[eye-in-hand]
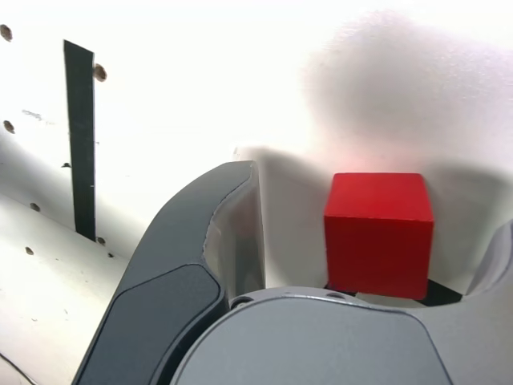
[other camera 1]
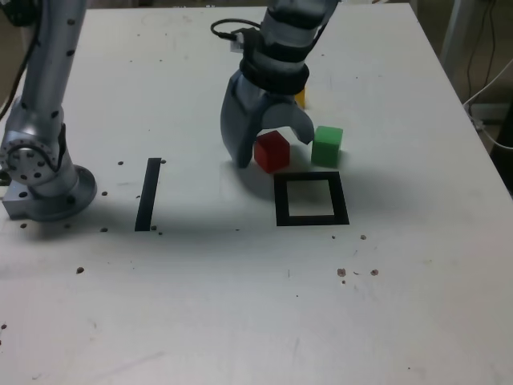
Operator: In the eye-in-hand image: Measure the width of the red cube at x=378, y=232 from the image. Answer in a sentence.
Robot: The red cube at x=378, y=232 measures 3.7 centimetres across.
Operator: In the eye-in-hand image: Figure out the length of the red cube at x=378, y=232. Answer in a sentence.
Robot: The physical length of the red cube at x=378, y=232 comes to roughly 5.4 centimetres.
